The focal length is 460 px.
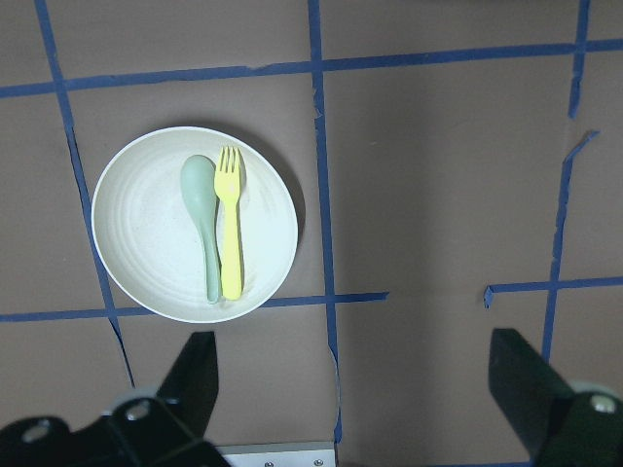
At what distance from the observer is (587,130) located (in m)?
0.436

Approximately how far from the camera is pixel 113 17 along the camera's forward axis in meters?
0.403

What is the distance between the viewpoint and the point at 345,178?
449 mm

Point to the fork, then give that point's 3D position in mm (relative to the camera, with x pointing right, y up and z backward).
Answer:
(229, 234), at (-89, -3, -451)

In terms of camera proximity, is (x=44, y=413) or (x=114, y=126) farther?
(x=44, y=413)

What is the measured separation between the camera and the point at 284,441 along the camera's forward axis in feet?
1.797

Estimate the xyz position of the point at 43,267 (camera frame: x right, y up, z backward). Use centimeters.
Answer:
(-29.0, -3.7, -47.7)

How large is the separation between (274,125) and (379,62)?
11.2cm

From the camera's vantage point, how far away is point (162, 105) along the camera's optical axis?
428 millimetres

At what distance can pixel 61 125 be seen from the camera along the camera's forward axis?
1.417 feet

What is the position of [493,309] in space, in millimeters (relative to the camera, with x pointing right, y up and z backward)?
(188, -85, -494)

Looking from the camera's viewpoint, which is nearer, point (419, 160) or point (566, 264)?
point (419, 160)

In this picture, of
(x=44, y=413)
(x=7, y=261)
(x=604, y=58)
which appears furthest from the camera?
(x=44, y=413)

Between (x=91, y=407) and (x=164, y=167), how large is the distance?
305 mm

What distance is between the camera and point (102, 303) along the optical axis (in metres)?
0.492

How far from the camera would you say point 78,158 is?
443mm

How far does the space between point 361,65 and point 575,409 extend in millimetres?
370

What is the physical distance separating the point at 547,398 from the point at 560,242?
413 millimetres
